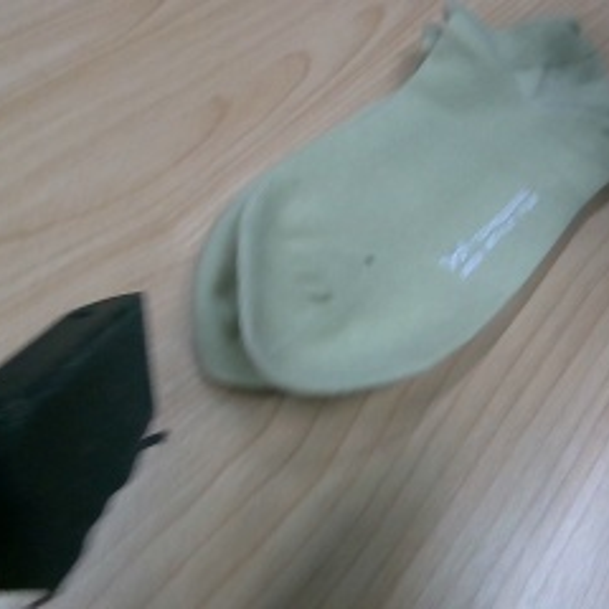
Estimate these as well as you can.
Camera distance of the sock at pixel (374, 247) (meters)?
0.174 meters
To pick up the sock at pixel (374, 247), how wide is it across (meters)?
0.082 meters
